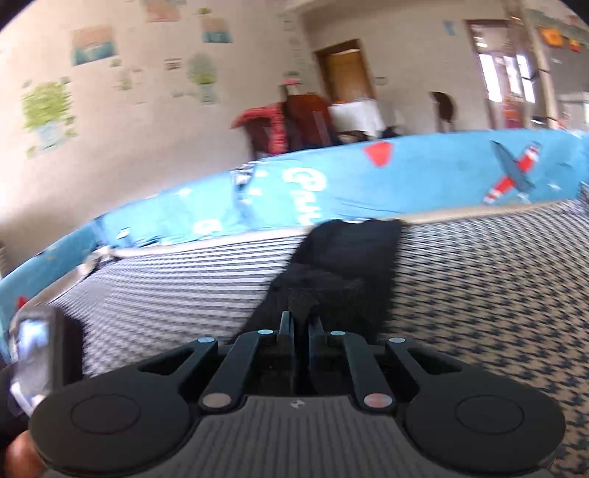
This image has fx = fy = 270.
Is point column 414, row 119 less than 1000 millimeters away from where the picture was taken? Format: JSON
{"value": false}
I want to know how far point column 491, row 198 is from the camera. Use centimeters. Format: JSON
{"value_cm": 44.8}
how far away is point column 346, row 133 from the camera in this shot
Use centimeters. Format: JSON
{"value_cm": 176.0}
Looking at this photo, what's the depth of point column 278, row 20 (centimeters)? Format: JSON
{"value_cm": 226.8}
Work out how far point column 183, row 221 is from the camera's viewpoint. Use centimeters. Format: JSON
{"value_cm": 72.4}
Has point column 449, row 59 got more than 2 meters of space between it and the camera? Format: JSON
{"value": true}
